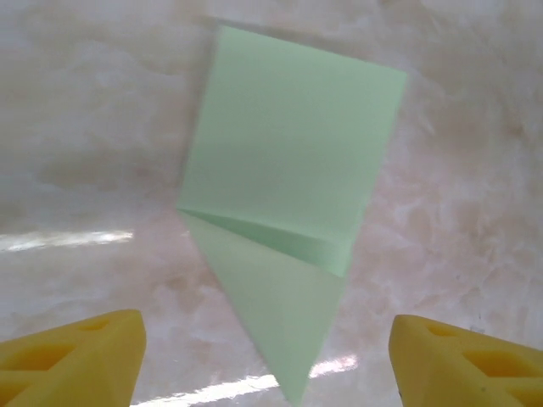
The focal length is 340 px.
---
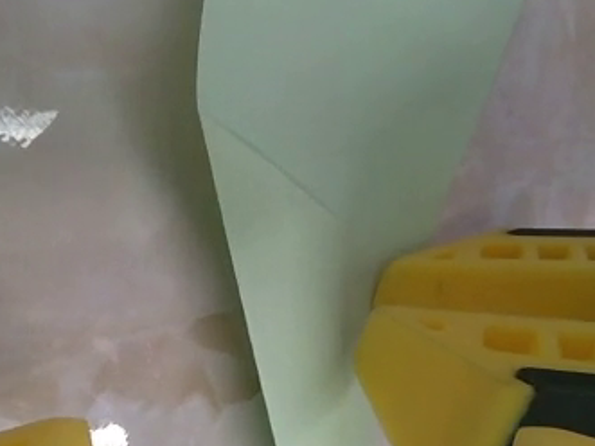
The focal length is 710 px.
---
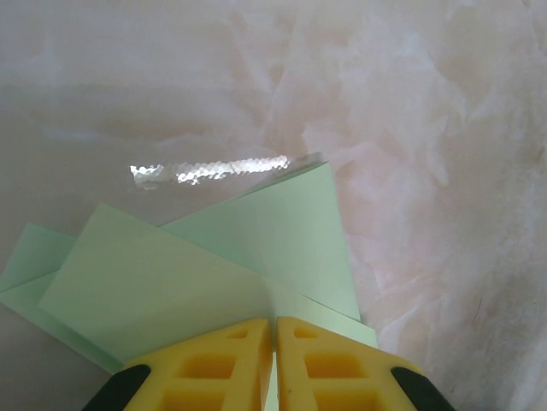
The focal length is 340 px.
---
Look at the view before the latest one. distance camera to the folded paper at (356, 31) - 14.5 cm
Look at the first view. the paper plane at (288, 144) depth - 18.7 cm
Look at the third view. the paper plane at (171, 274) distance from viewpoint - 7.9 cm
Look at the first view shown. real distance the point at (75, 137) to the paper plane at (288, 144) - 10.9 cm
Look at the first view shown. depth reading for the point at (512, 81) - 25.2 cm
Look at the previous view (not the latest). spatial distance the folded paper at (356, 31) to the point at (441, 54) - 3.2 cm
